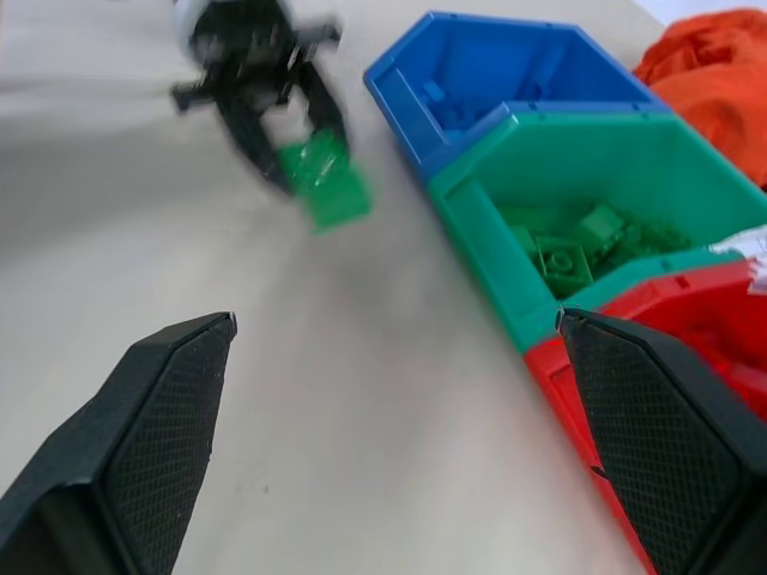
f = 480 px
With y pointing up, when moving the mouse from the green block at pixel (331, 191) to the larger block at pixel (461, 72), is the vertical offset negative or positive?
=> positive
Would a coin placed midway between the green block at pixel (331, 191) and the larger block at pixel (461, 72) be on the left of the larger block at pixel (461, 72) in the photo?
=> yes
If a tape measure were stretched from the larger block at pixel (461, 72) to the green block at pixel (331, 191), which way would it unroll in the image, right or left?
=> left
